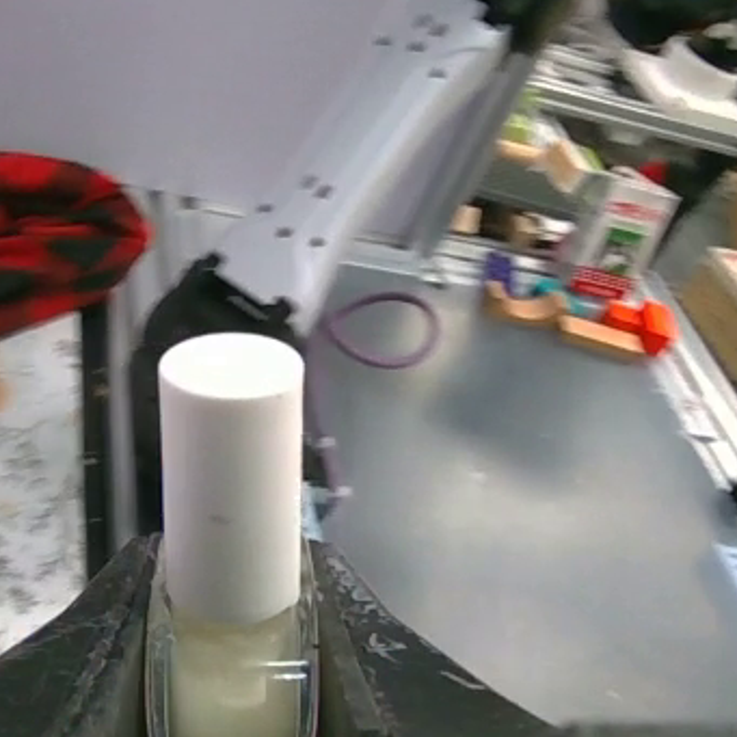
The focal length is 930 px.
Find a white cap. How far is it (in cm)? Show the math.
Location: (232, 374)
Opposite edges: (231, 333), (231, 623)
Apparent size = 623 − 333 = 290 px
Physical size ≈ 3.3 cm
Distance from the camera = focal length × physical size / apparent size = 930 × 3.3 / 290 = 10.6 cm
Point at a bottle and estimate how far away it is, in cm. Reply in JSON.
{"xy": [232, 638], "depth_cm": 11.0}
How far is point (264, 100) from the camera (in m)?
0.764
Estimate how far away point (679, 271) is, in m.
2.823
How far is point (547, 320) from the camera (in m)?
0.855
